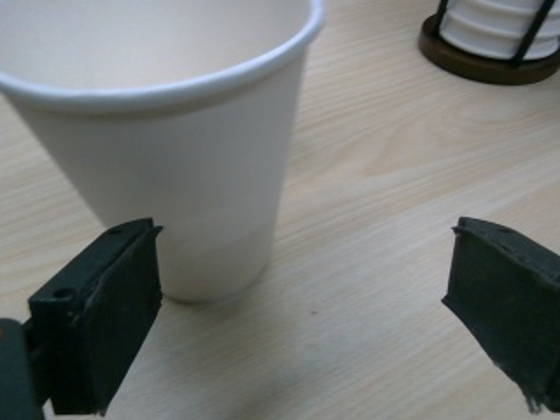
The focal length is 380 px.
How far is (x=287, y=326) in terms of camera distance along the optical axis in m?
0.153

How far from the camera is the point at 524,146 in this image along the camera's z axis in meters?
0.230

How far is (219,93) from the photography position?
82mm

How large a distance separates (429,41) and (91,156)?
0.930 feet

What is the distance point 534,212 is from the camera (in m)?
0.195

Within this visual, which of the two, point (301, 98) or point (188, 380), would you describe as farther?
point (301, 98)

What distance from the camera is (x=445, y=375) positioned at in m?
0.142

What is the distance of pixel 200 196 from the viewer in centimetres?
10.5

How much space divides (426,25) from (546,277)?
307 mm

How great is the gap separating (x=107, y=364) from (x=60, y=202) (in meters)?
0.152

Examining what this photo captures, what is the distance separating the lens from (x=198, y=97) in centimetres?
7.9

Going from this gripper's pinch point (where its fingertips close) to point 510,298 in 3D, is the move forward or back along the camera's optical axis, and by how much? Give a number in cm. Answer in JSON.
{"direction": "back", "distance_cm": 4.8}

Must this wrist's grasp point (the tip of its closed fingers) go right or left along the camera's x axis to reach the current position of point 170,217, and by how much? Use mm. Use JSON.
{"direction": "left", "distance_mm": 40}

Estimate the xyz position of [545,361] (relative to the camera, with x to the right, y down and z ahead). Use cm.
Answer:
(4.0, 2.3, 5.8)

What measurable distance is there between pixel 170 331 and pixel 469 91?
0.251 metres

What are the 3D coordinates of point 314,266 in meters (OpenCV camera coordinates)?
(0.015, 0.026, 0.171)

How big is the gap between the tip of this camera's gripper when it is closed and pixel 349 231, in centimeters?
7.6

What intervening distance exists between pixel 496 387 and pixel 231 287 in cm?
10.6

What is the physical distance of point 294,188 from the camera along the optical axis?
0.204 metres

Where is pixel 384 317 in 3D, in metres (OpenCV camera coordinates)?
(0.043, 0.044, 0.156)

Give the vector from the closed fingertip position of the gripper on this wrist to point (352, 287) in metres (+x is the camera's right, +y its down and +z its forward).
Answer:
(0.023, 0.026, 0.051)

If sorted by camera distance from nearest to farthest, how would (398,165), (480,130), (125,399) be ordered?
(125,399) → (398,165) → (480,130)

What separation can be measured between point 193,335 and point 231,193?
7.0 centimetres

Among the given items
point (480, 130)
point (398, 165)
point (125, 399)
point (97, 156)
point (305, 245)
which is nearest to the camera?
point (97, 156)

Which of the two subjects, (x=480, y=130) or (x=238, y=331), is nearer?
(x=238, y=331)

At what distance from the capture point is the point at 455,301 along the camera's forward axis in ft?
0.263

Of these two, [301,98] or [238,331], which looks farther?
[301,98]
